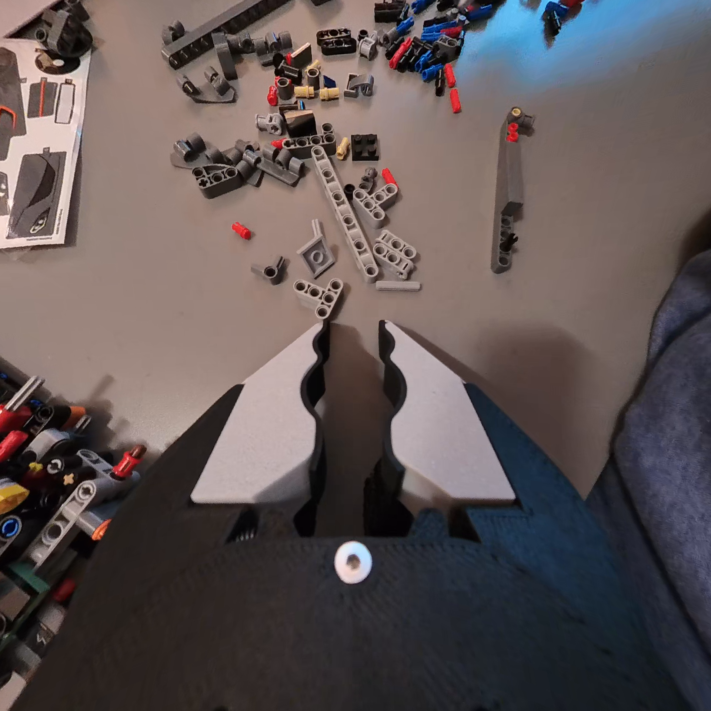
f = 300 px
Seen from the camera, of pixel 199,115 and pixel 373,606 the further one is pixel 199,115.
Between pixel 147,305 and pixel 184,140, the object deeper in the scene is pixel 184,140.
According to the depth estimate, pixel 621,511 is 5.3 in from the camera.
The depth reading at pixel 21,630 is 4.4 in.
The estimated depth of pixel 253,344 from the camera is 6.0 in.
